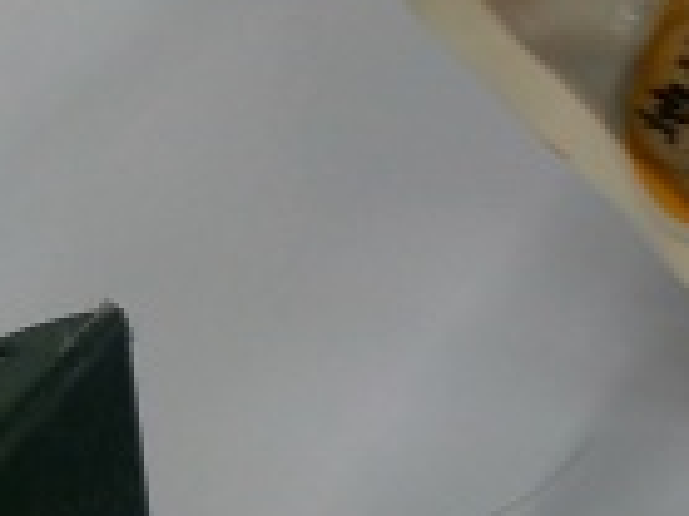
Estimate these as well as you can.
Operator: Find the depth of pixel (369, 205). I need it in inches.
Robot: ~8.0 in.
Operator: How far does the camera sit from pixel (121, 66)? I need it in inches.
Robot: ~9.4 in.
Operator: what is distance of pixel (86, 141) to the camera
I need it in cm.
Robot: ~22.7 cm.
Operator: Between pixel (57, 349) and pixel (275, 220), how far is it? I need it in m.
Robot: ~0.121 m.
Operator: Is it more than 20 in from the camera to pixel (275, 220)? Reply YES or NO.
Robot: NO.
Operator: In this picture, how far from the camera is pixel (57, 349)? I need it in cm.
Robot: ~8.6 cm.
